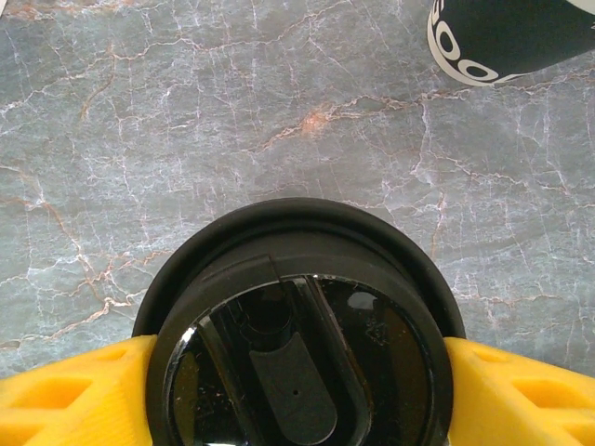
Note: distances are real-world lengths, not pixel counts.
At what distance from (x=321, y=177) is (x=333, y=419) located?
0.14 m

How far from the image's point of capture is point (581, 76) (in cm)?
20.3

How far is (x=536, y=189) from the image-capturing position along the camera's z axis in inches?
8.10

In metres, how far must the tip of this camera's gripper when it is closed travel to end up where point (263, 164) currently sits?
0.13

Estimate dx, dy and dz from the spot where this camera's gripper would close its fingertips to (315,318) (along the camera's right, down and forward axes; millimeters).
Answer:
(3, -14, -15)

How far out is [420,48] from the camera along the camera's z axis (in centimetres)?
19.9

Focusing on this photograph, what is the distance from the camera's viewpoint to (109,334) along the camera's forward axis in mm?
202

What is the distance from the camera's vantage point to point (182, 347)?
7.7 cm

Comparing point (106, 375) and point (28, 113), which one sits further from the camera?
point (28, 113)

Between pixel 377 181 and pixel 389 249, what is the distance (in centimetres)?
11.4

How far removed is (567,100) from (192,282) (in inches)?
8.96

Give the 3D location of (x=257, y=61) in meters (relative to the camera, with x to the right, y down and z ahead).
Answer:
(-0.024, -0.086, 0.197)

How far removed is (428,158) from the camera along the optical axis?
0.665ft

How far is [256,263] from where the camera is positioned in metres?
0.07

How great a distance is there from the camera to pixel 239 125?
0.20 meters

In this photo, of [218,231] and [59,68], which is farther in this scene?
[59,68]

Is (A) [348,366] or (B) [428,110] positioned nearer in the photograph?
(A) [348,366]

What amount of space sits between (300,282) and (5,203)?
202mm

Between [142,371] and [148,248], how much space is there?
0.13 meters

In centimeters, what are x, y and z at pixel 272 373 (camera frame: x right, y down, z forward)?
(-0.6, 3.4, 8.1)

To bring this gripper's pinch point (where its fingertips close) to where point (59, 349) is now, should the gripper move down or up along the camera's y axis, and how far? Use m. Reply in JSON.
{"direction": "down", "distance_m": 0.038}

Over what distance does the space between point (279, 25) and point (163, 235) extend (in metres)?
0.13

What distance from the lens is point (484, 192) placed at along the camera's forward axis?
0.20 meters

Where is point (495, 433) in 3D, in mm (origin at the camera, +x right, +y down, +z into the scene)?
(35, 39, 65)

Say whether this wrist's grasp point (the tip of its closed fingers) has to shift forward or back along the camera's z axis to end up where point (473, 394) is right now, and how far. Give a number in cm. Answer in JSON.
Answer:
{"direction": "back", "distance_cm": 2.0}
